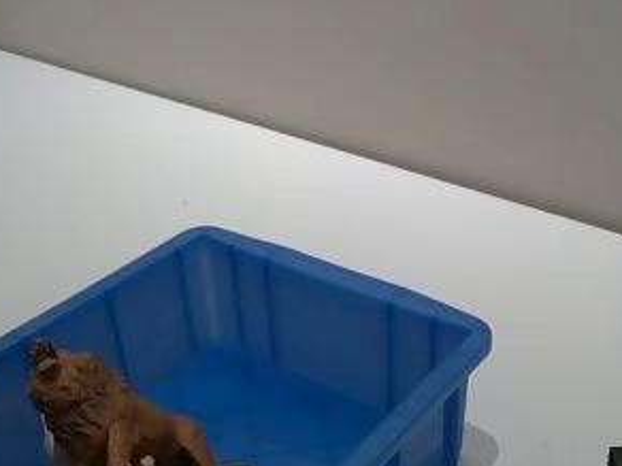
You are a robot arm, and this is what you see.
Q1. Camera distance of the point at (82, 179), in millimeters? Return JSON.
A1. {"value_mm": 672}

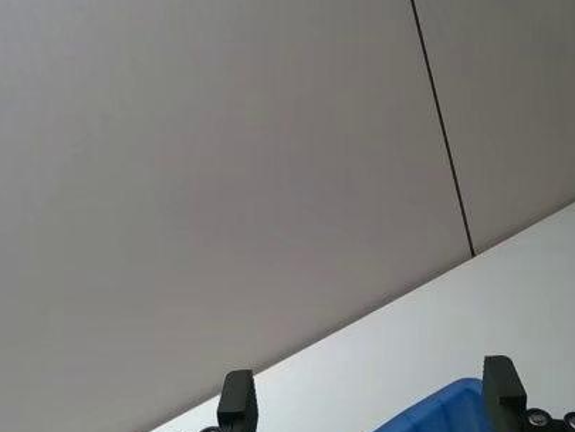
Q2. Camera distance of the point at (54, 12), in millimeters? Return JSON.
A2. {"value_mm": 438}

